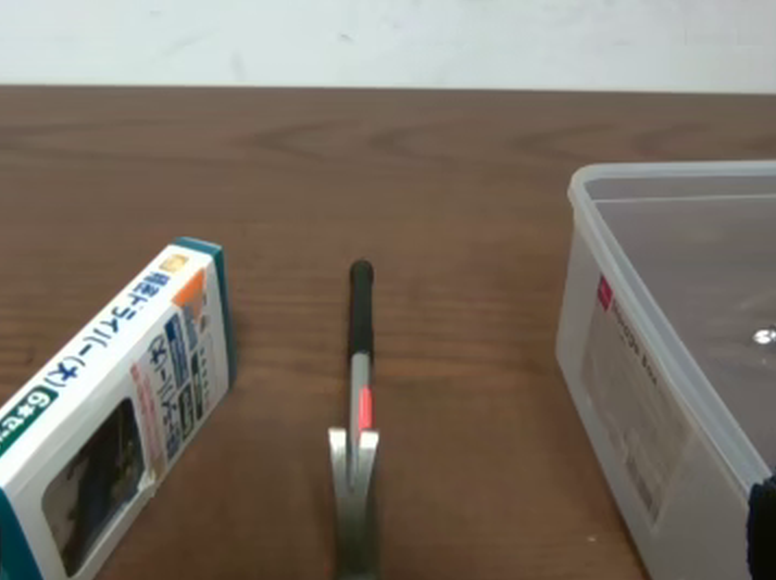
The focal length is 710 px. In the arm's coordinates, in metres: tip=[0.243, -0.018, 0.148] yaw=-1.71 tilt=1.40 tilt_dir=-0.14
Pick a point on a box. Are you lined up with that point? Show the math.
Box: at (77, 448)
Where the gripper would land if lowered straight down: below the image
Gap right in the image ≈ -0.094 m
Gap up in the image ≈ 0.086 m
Image right, in the arm's axes = (cos(yaw), sin(yaw)) = (cos(-1.71), sin(-1.71)) = (-0.139, -0.990)
Image up, in the arm's axes = (-sin(yaw), cos(yaw)) = (0.990, -0.139)
Move = gap right * image right + gap up * image up = -0.094 * (-0.139, -0.990) + 0.086 * (0.990, -0.139) = (0.098, 0.081) m
New position = tip + move = (0.243, -0.018) + (0.098, 0.081) = (0.341, 0.063) m
Distance to move = sqrt(0.098^2 + 0.081^2) = 0.127 m
Lined up (within 0.02 m)? 0.127 >= 0.02, so no
